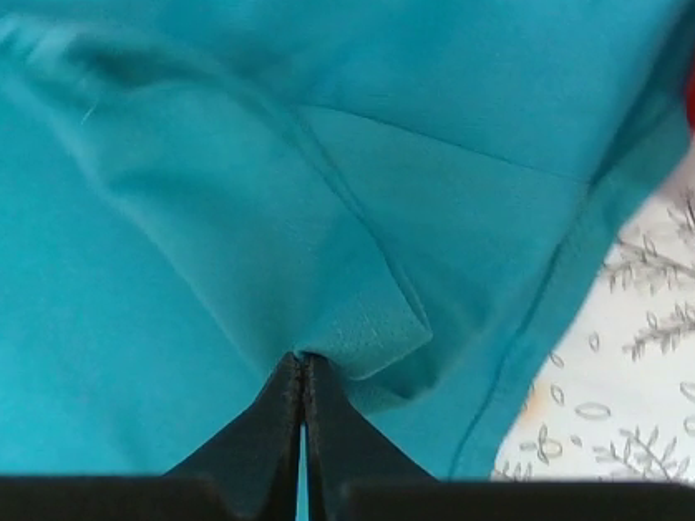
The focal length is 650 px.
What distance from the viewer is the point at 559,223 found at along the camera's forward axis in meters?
0.191

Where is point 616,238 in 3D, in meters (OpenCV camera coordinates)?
(0.080, -0.007, 0.200)

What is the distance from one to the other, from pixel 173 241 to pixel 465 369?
0.101 metres

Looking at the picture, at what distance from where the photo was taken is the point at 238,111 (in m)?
0.192

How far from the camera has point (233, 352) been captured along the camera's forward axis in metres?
0.220

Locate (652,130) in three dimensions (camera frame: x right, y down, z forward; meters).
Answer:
(0.085, -0.036, 0.188)

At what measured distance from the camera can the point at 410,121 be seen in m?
0.195

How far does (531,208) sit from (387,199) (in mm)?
41

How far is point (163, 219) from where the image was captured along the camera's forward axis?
197mm

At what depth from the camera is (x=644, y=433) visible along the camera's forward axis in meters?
0.216

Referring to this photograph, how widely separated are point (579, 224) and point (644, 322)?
40mm

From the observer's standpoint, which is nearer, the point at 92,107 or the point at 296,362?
the point at 296,362

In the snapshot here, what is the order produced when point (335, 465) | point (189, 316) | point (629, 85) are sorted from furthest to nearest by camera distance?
point (189, 316)
point (629, 85)
point (335, 465)

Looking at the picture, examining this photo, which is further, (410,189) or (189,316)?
(189,316)

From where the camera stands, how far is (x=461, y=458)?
0.219 metres

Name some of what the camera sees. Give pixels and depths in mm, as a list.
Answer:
- teal cloth (359,329): 173 mm

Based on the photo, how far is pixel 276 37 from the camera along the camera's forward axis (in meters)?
0.193
